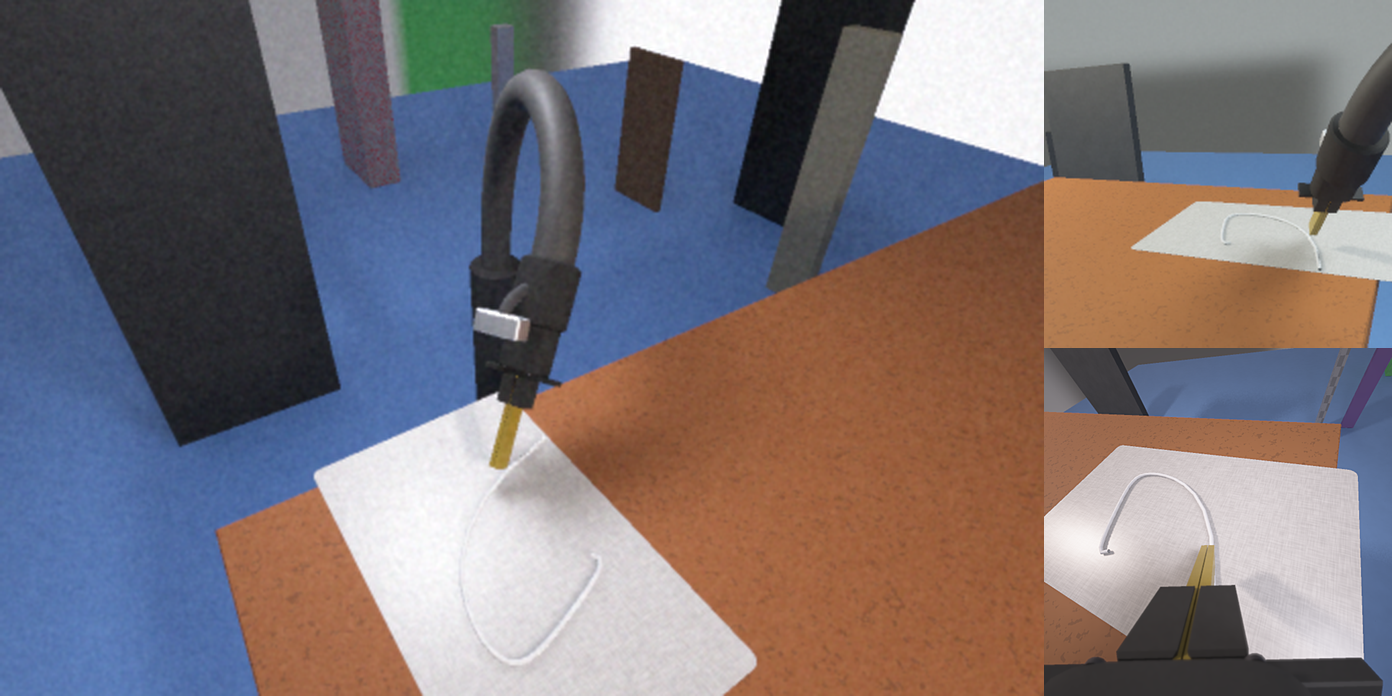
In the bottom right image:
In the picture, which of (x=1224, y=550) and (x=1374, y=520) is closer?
(x=1224, y=550)

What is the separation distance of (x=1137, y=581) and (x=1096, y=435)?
406mm

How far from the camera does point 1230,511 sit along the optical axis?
0.646 feet

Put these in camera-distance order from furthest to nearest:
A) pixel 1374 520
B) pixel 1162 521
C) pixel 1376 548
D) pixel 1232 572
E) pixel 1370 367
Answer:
pixel 1370 367 > pixel 1374 520 > pixel 1376 548 > pixel 1162 521 > pixel 1232 572

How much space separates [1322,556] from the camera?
0.495 feet

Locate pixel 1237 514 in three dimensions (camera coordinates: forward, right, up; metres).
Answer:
(0.192, 0.023, 0.009)

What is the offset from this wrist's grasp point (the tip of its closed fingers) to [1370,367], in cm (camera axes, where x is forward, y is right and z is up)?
(102.7, 116.2, 119.4)

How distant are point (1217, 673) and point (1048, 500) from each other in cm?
39.4

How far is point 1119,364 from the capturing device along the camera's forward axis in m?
0.85

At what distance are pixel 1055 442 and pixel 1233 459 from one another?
1.574 feet

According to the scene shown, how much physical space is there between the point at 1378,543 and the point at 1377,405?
66.28 inches

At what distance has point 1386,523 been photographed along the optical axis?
99.3 centimetres

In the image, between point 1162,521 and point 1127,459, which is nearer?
point 1162,521

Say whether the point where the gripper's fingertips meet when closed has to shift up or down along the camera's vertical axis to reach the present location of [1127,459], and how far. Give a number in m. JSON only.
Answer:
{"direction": "up", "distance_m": 0.152}

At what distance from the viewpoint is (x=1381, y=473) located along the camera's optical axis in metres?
1.19

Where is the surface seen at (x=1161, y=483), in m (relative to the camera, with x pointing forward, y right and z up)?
(0.247, -0.089, 0.062)

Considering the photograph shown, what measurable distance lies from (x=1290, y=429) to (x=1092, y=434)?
0.46 m

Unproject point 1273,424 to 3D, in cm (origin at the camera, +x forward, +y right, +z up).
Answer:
(28.0, 10.0, 17.5)

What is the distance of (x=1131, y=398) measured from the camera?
38.68 inches

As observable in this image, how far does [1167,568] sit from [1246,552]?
8.9 cm

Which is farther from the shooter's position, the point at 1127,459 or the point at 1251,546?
the point at 1127,459

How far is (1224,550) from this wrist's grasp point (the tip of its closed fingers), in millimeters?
32

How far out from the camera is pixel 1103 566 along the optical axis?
0.18 m

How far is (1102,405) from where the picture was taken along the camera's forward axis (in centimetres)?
112.5

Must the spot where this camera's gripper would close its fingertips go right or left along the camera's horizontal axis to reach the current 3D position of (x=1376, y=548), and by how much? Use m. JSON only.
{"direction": "right", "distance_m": 0.955}

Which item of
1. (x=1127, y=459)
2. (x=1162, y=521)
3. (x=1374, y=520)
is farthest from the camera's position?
(x=1374, y=520)

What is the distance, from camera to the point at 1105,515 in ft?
0.75
